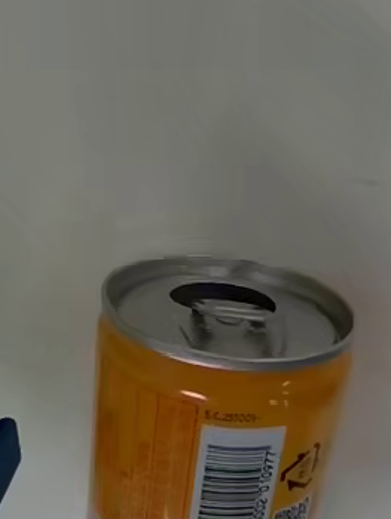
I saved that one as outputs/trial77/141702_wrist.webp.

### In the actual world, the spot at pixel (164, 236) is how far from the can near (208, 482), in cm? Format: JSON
{"answer_cm": 6.5}

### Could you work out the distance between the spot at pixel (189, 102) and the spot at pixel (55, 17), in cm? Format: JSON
{"answer_cm": 3.8}

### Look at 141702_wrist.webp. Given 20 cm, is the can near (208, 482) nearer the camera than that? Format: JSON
{"answer": true}

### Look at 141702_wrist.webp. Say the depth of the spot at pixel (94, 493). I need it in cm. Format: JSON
{"answer_cm": 12.1}

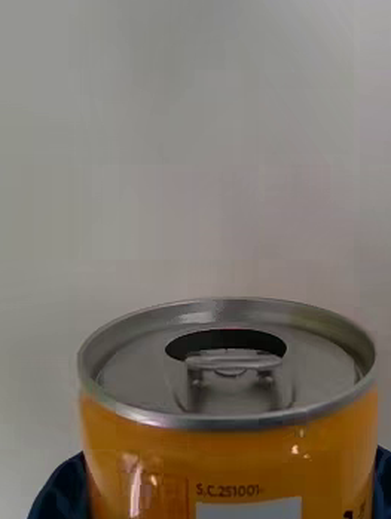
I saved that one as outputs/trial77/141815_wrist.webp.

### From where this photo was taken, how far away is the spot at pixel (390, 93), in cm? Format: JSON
{"answer_cm": 14.8}

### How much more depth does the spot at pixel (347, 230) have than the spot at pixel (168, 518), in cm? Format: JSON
{"answer_cm": 5.3}

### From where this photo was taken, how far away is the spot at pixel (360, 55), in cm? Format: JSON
{"answer_cm": 14.9}

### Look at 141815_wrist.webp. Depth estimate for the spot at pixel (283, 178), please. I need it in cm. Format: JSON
{"answer_cm": 15.7}

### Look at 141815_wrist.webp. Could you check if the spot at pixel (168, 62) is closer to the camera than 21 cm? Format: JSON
{"answer": true}

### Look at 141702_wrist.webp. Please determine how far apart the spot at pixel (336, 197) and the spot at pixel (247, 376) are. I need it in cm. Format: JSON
{"answer_cm": 5.5}

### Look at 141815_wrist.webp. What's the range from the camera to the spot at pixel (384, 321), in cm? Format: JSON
{"answer_cm": 15.2}

